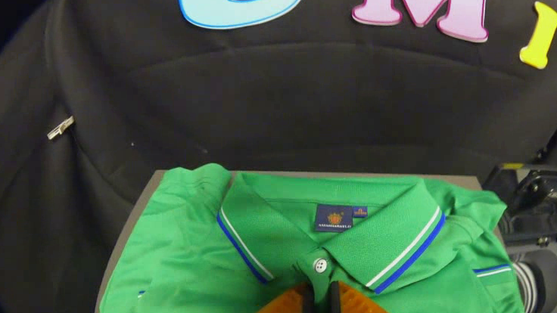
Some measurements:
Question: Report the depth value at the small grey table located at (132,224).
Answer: Estimated at 8.5 in.

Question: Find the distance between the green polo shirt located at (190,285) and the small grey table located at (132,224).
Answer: 4.7 in

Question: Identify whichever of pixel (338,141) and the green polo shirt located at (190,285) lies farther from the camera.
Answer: I'd go with pixel (338,141).

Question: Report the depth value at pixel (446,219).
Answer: About 6.0 in.

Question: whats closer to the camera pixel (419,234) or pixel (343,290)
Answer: Closer: pixel (343,290)

